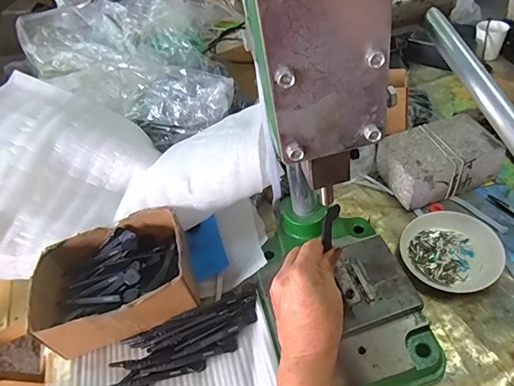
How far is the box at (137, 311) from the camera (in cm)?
48.6
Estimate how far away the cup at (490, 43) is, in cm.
84.1
